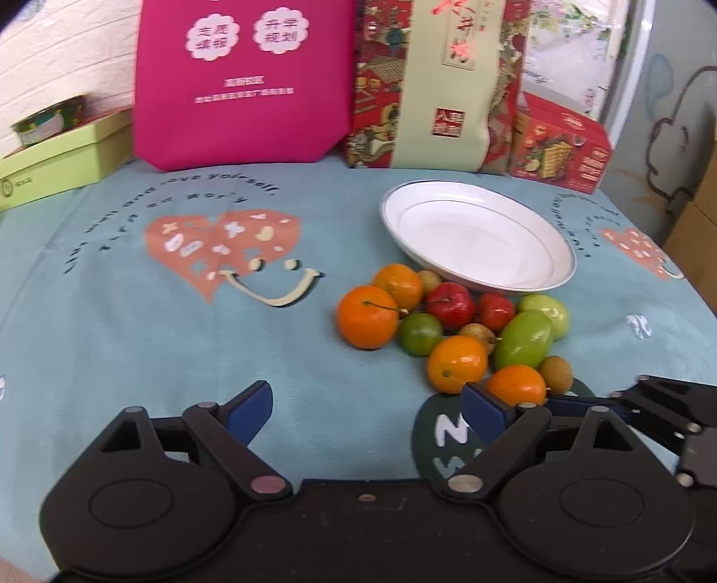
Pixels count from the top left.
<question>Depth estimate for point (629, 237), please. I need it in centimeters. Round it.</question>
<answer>That's 43 centimeters.</answer>
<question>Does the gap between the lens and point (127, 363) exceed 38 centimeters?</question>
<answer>nope</answer>
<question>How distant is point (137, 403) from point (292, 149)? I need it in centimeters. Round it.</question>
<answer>Just about 36 centimeters.</answer>
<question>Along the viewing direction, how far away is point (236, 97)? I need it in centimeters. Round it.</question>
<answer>The depth is 34 centimeters.</answer>
